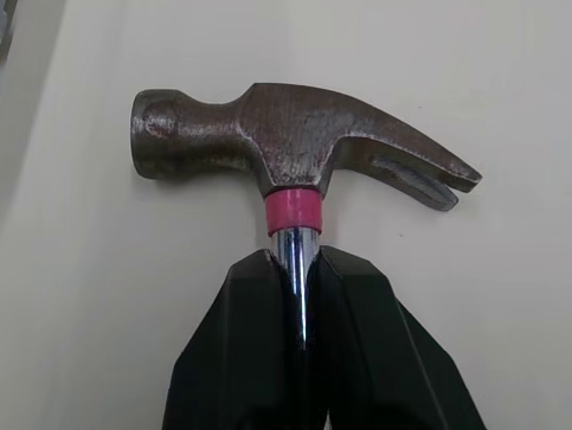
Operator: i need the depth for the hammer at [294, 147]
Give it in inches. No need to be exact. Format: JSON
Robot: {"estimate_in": 4}
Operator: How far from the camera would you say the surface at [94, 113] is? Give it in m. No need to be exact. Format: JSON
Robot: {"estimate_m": 0.12}
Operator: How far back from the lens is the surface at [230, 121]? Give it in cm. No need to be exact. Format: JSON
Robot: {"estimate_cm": 10}
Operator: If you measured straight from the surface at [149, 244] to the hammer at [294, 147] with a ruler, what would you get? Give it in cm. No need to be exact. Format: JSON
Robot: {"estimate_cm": 4}
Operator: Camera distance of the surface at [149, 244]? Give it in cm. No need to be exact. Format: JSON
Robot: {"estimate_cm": 10}
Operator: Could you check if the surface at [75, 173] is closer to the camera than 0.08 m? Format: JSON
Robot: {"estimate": false}
